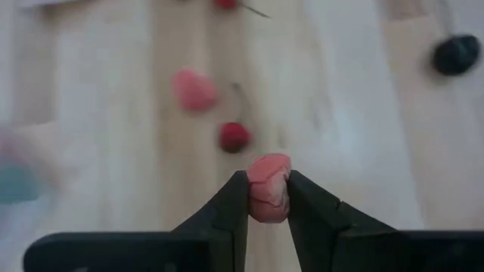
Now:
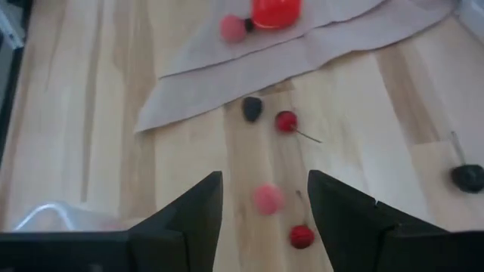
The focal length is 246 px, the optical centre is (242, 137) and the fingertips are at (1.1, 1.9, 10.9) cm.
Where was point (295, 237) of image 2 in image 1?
[225, 138]
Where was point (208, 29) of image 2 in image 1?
out of view
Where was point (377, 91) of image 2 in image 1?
out of view
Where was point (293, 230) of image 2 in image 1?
[223, 130]
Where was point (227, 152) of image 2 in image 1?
[146, 38]
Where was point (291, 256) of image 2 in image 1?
[220, 162]
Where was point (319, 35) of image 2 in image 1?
out of view
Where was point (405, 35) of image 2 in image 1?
out of view
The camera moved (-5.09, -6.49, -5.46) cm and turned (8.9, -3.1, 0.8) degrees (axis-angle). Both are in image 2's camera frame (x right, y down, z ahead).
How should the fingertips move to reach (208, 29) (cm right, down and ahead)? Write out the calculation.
Same point in image 1: out of view, so can't triangulate
Estimated depth ≈ 31.6 cm
Right of the camera = (x − centre x) × depth / focal length = (208 − 242) × 31.6 / 246 = -4.4 cm
Down from the camera = (y − centre y) × depth / focal length = (29 − 137) × 31.6 / 246 = -13.9 cm
Offset = (right, down, depth) − fingertips = (-4.4, -13.9, 31.6) − (1.1, 1.9, 10.9) = (-5.5, -15.8, 20.7) cm
Would closing now pinch that exact spot? no
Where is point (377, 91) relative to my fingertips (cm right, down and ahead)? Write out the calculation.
Same point in image 1: out of view, so can't triangulate
Estimated depth ≈ 25.7 cm
Right of the camera ≈ 14.3 cm
Down from the camera ≈ -4.8 cm
Offset = (right, down, depth) − fingertips = (14.3, -4.8, 25.7) − (1.1, 1.9, 10.9) = (13.2, -6.7, 14.8) cm
Would closing now pinch that exact spot? no
